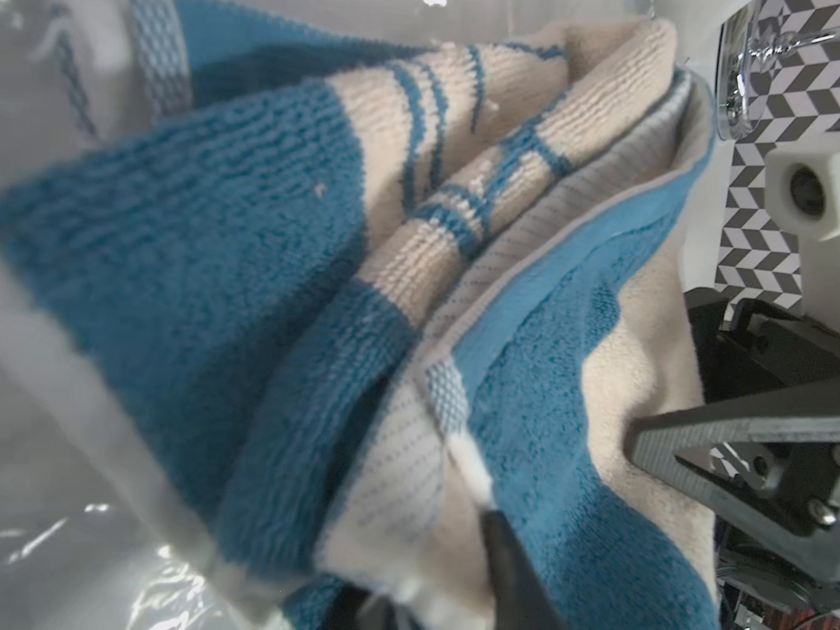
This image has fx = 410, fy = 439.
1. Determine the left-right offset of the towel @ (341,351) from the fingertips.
12 mm to the left
